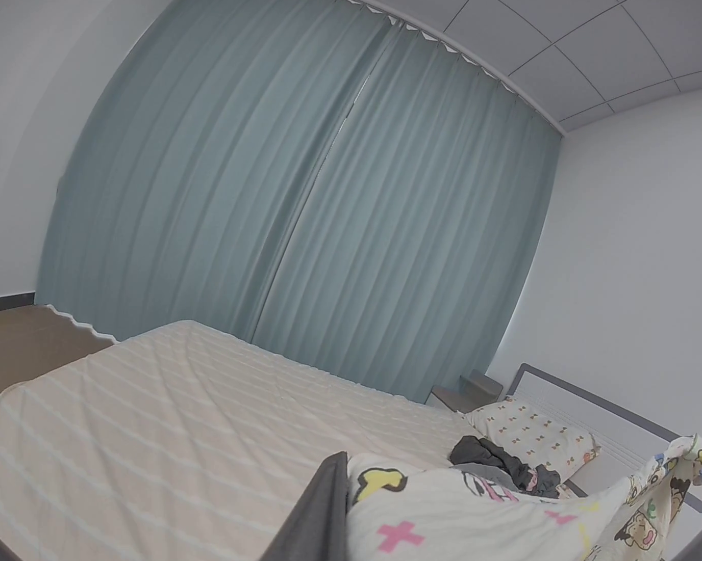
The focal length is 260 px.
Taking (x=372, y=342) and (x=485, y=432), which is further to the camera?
(x=372, y=342)

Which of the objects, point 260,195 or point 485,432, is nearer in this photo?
point 485,432

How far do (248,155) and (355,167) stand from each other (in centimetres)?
62.8

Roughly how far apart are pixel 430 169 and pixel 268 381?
1.57m

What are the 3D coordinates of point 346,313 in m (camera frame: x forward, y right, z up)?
(1.587, -0.029, -0.199)

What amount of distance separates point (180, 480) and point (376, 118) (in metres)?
1.92

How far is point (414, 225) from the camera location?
65.12 inches

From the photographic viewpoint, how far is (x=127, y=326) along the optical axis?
131.6 cm

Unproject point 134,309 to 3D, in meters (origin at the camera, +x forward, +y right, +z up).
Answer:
(1.326, -1.323, -0.134)

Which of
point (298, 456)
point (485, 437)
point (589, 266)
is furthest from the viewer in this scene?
point (589, 266)

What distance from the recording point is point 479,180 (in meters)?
1.74

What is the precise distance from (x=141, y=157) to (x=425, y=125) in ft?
5.91

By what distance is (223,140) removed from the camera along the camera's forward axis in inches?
55.08

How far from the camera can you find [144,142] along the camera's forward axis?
1.29 m

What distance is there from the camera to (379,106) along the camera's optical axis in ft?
5.17

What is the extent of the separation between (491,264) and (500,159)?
80.8 centimetres

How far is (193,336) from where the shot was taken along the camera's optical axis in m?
1.03

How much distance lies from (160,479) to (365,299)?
4.520ft

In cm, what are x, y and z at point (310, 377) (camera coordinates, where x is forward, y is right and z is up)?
(114.3, -18.4, -44.2)

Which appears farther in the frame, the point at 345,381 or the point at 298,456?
the point at 345,381

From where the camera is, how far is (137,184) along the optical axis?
4.267 feet

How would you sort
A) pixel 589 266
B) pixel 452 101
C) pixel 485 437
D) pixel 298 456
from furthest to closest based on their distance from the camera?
pixel 452 101, pixel 589 266, pixel 485 437, pixel 298 456

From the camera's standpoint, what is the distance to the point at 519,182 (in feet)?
5.93
